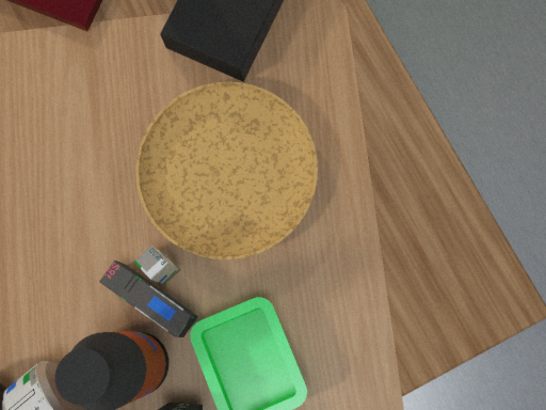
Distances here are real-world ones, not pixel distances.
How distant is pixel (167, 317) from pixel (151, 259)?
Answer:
4 centimeters
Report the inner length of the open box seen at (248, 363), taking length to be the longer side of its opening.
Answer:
7 centimeters
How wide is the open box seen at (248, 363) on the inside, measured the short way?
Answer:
5 centimeters
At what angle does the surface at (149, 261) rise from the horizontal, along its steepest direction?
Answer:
0 deg
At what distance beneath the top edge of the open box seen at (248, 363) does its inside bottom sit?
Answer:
2 centimeters
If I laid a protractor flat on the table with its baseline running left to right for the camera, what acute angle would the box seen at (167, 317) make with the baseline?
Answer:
35 deg
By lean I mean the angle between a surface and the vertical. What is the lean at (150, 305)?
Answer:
90 deg
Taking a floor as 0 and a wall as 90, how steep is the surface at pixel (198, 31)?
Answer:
0 deg
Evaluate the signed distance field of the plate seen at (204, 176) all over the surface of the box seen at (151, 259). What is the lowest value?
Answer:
1 centimeter
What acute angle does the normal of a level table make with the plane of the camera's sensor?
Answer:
80 deg
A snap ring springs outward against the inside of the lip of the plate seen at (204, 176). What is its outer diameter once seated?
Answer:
13 centimeters
